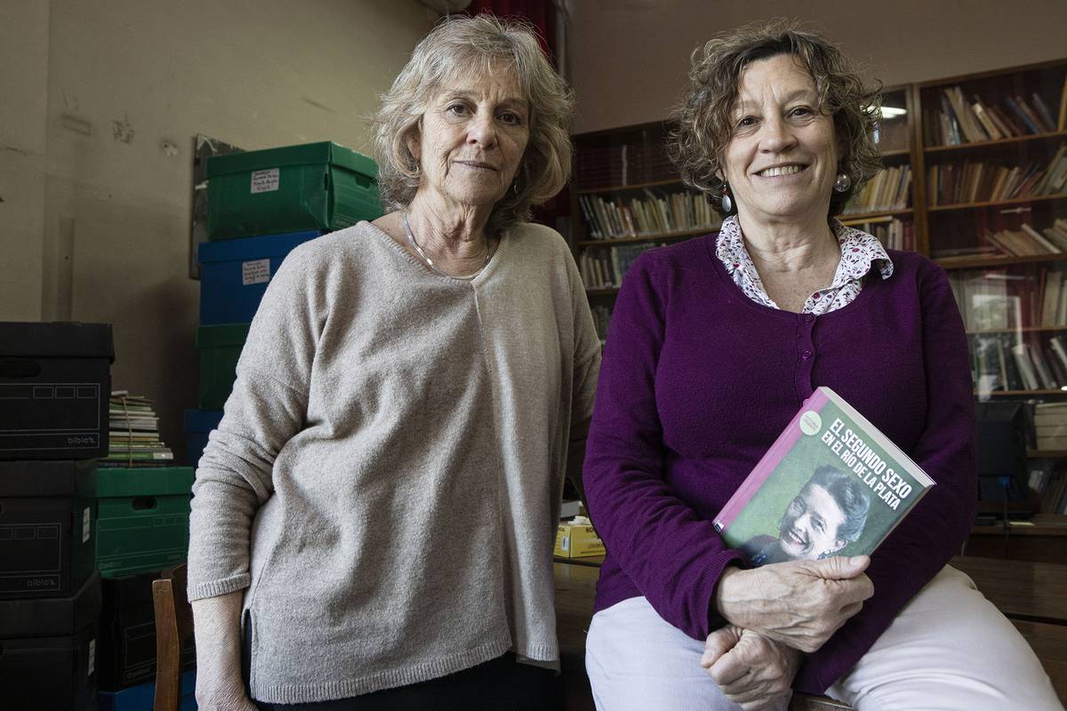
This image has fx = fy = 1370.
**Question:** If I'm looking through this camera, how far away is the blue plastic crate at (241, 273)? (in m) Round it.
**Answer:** 3.3 m

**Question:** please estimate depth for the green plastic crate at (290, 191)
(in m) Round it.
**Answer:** 3.2 m

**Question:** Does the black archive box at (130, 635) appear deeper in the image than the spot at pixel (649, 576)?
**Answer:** Yep

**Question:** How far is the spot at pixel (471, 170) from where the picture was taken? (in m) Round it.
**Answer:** 2.1 m

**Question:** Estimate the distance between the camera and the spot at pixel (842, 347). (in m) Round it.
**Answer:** 2.0 m

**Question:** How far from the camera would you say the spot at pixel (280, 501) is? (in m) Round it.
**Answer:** 2.0 m

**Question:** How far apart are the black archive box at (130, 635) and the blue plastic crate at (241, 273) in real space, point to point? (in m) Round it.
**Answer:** 0.9 m

